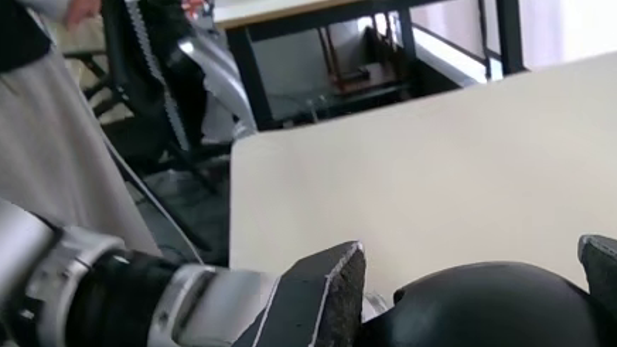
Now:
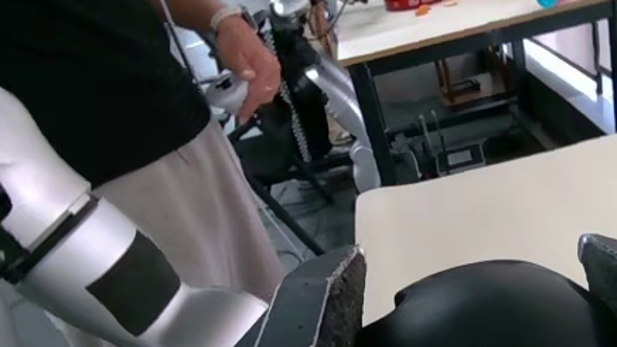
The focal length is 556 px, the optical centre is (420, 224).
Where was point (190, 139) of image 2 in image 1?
[19, 66]
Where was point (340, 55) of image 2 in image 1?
[217, 19]
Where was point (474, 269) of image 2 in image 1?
on the gripper
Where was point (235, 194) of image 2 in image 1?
[87, 145]
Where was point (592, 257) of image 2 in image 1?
on the gripper
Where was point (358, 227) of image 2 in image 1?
[234, 173]
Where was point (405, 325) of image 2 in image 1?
on the gripper
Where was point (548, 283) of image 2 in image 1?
on the gripper
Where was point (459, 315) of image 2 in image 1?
on the gripper
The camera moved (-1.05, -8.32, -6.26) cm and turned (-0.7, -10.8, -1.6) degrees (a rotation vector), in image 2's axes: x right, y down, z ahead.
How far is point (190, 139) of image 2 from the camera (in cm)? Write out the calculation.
In image 1: (19, 66)
Lens distortion: too large to triangulate
Estimated depth ≈ 77.4 cm
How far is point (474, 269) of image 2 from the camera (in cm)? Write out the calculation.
In image 1: it moves with the camera, so can't triangulate
Estimated depth ≈ 9.0 cm
